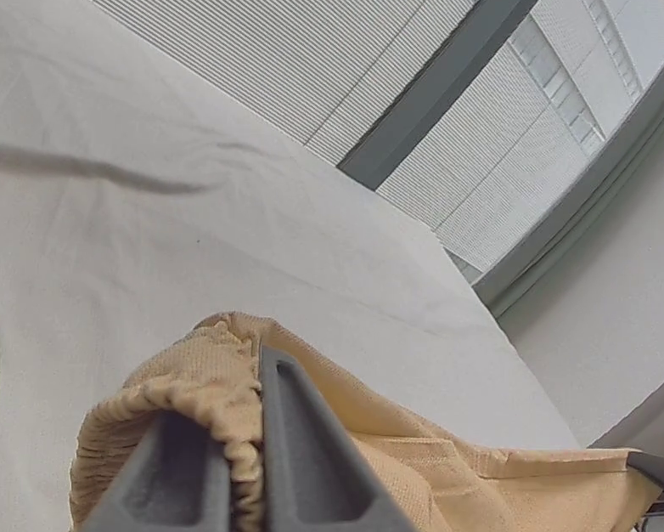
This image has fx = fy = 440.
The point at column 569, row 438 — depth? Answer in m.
1.096
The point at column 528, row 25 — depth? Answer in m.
1.384
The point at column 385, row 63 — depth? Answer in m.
1.379
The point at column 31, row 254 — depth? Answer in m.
0.309
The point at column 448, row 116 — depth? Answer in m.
1.506
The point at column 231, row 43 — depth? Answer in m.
1.111
